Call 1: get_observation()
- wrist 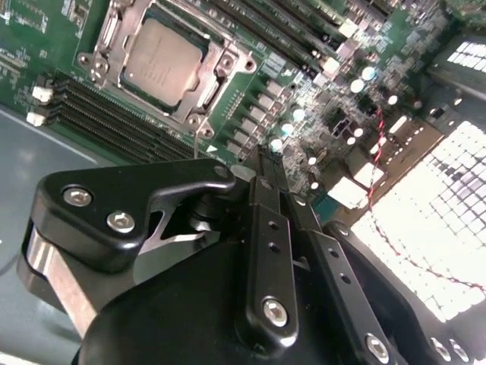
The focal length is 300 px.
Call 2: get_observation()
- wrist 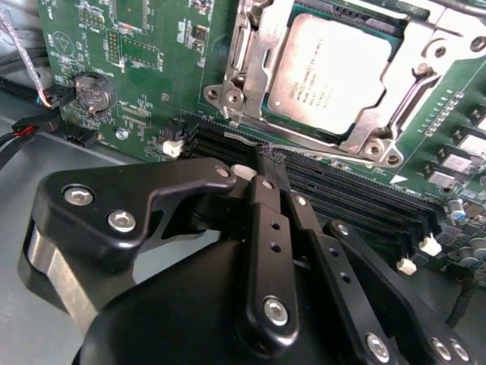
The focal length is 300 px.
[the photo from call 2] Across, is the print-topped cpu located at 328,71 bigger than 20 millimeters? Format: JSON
{"result": true}
